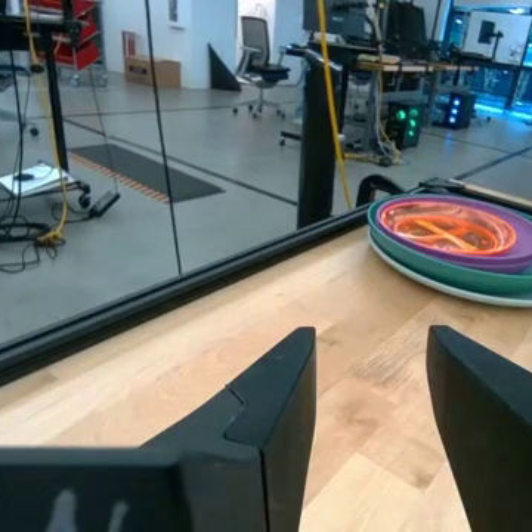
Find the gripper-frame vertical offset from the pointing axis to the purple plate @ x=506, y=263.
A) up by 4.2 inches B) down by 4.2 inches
B) down by 4.2 inches
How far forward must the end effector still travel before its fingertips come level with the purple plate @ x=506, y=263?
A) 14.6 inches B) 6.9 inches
A) 14.6 inches
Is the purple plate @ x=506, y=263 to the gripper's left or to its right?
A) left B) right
B) right
